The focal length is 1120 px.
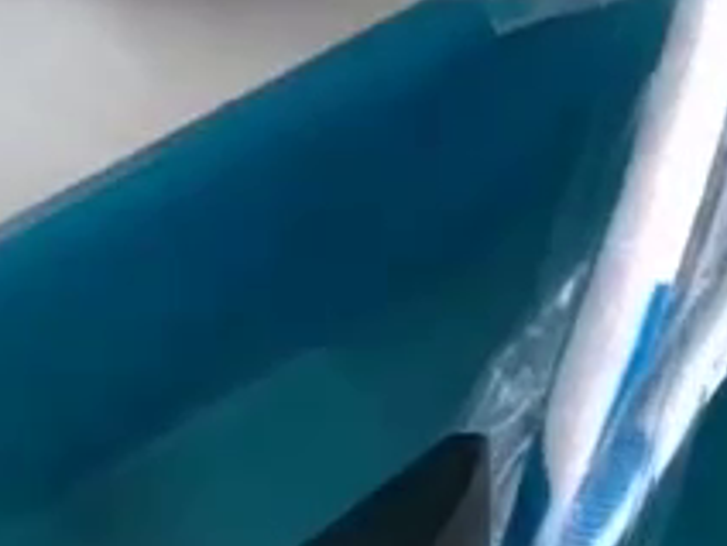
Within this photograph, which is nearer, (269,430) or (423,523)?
(423,523)

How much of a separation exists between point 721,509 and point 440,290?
50 millimetres

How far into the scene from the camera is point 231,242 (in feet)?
0.410

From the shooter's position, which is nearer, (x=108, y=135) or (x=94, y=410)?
(x=94, y=410)

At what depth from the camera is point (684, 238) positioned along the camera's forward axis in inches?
3.64

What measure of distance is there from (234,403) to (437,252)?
0.113 feet

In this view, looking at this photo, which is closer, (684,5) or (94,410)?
(684,5)

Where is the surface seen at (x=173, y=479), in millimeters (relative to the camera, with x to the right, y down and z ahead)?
(-25, 28, 155)

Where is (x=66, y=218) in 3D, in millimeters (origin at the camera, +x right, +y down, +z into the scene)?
(-27, -5, 110)

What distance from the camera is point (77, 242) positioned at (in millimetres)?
113

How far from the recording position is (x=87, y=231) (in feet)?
0.370

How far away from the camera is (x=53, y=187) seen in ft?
0.575

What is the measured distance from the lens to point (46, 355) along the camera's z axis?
12.6cm

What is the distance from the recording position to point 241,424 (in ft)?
0.509

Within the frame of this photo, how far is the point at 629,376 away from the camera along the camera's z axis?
0.307 ft

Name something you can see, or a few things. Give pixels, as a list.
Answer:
- blue wrapped toothbrush (687, 279)

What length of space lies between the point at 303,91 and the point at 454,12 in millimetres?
17
